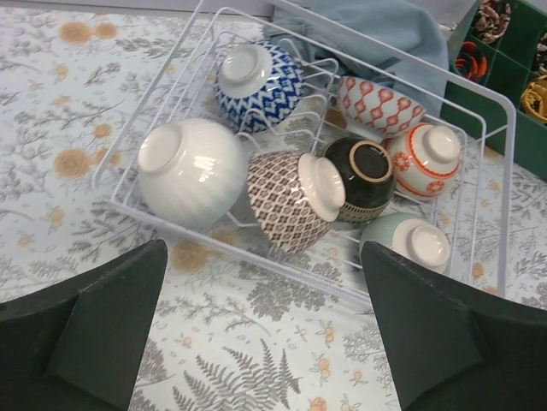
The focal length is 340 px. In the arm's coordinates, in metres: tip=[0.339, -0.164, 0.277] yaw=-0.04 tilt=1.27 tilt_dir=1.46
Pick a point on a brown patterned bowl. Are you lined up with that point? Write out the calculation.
Brown patterned bowl: at (295, 188)
Going straight down, the gripper lands at: (216, 306)
Offset right in the image ≈ 0.057 m
Offset up in the image ≈ 0.094 m
Image right, in the arm's axes = (cos(yaw), sin(yaw)) = (cos(-0.04), sin(-0.04)) = (0.999, -0.040)
Image up, in the arm's axes = (-sin(yaw), cos(yaw)) = (0.040, 0.999)
Move = offset right × image right + offset up × image up = 0.057 × (0.999, -0.040) + 0.094 × (0.040, 0.999) = (0.061, 0.092) m
New position = tip + move = (0.339, -0.164) + (0.061, 0.092) = (0.400, -0.072) m
Distance to move = √(0.061² + 0.092²) = 0.110 m
Lined up (within 0.02 m)? 0.110 ≥ 0.02, so no
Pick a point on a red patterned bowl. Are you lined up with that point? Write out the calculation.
Red patterned bowl: at (377, 111)
Going straight down, the gripper lands at: (216, 306)
Offset right in the image ≈ 0.163 m
Offset up in the image ≈ 0.209 m
Image right, in the arm's axes = (cos(yaw), sin(yaw)) = (cos(-0.04), sin(-0.04)) = (0.999, -0.040)
Image up, in the arm's axes = (-sin(yaw), cos(yaw)) = (0.040, 0.999)
Move = offset right × image right + offset up × image up = 0.163 × (0.999, -0.040) + 0.209 × (0.040, 0.999) = (0.171, 0.202) m
New position = tip + move = (0.339, -0.164) + (0.171, 0.202) = (0.510, 0.038) m
Distance to move = √(0.171² + 0.202²) = 0.265 m
Lined up (within 0.02 m)? 0.265 ≥ 0.02, so no
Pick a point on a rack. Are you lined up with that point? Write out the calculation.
Rack: at (185, 98)
Going straight down, the gripper lands at: (216, 306)
Offset right in the image ≈ -0.059 m
Offset up in the image ≈ 0.275 m
Image right, in the arm's axes = (cos(yaw), sin(yaw)) = (cos(-0.04), sin(-0.04)) = (0.999, -0.040)
Image up, in the arm's axes = (-sin(yaw), cos(yaw)) = (0.040, 0.999)
Move = offset right × image right + offset up × image up = -0.059 × (0.999, -0.040) + 0.275 × (0.040, 0.999) = (-0.048, 0.277) m
New position = tip + move = (0.339, -0.164) + (-0.048, 0.277) = (0.291, 0.113) m
Distance to move = √((-0.048)² + 0.277²) = 0.281 m
Lined up (within 0.02 m)? 0.281 ≥ 0.02, so no
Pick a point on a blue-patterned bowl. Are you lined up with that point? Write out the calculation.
Blue-patterned bowl: at (259, 76)
Going straight down, the gripper lands at: (216, 306)
Offset right in the image ≈ 0.025 m
Offset up in the image ≈ 0.233 m
Image right, in the arm's axes = (cos(yaw), sin(yaw)) = (cos(-0.04), sin(-0.04)) = (0.999, -0.040)
Image up, in the arm's axes = (-sin(yaw), cos(yaw)) = (0.040, 0.999)
Move = offset right × image right + offset up × image up = 0.025 × (0.999, -0.040) + 0.233 × (0.040, 0.999) = (0.034, 0.232) m
New position = tip + move = (0.339, -0.164) + (0.034, 0.232) = (0.373, 0.068) m
Distance to move = √(0.034² + 0.232²) = 0.234 m
Lined up (within 0.02 m)? 0.234 ≥ 0.02, so no
